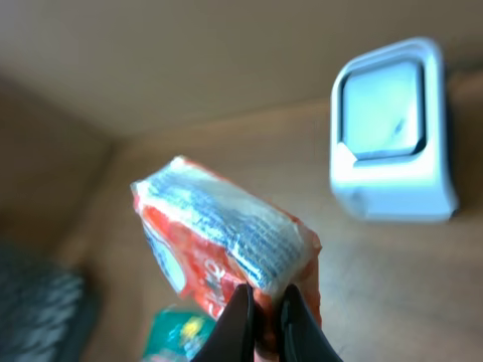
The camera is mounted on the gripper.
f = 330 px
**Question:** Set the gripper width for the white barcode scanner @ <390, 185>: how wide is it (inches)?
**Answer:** 3.5

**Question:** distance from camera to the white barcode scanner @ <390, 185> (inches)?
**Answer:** 9.7

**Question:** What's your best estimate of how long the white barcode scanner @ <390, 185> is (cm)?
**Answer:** 14.4

